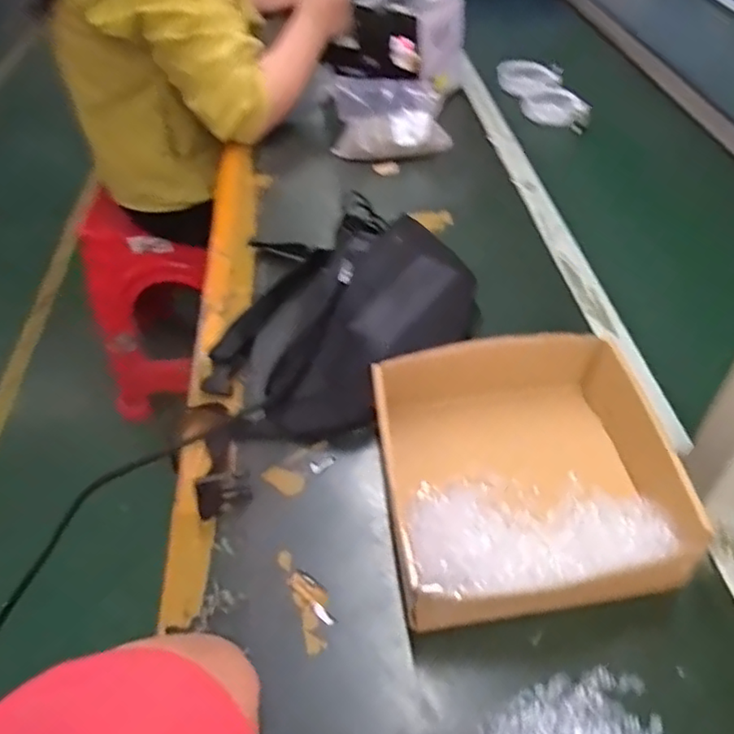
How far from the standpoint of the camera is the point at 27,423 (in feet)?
5.313

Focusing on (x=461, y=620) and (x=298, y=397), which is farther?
(x=298, y=397)

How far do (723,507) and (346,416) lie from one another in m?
0.311

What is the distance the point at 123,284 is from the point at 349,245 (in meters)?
0.808

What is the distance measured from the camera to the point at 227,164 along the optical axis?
0.896 meters

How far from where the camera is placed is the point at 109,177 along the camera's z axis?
1150 millimetres

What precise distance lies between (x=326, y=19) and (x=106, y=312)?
0.699 metres

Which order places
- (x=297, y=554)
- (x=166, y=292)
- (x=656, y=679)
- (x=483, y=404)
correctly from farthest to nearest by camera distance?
(x=166, y=292) → (x=483, y=404) → (x=297, y=554) → (x=656, y=679)

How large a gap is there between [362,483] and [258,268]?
0.320 meters

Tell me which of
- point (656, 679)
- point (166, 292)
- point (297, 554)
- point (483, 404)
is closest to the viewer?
point (656, 679)

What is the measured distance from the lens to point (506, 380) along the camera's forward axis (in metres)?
0.528

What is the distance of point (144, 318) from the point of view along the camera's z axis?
1305 millimetres

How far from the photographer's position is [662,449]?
0.446 meters

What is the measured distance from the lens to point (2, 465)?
155.0 cm

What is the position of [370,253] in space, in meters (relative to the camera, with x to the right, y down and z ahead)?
(0.004, -0.108, 0.598)

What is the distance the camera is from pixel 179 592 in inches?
18.30

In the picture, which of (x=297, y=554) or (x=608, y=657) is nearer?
(x=608, y=657)

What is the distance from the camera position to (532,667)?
0.401 metres

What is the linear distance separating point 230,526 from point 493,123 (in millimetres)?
752

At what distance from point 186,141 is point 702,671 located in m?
1.015

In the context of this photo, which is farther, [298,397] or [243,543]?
[298,397]

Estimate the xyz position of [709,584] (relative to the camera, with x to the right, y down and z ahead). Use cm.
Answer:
(25.1, 16.0, 43.8)

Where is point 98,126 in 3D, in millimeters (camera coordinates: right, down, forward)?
(-434, -394, 1075)
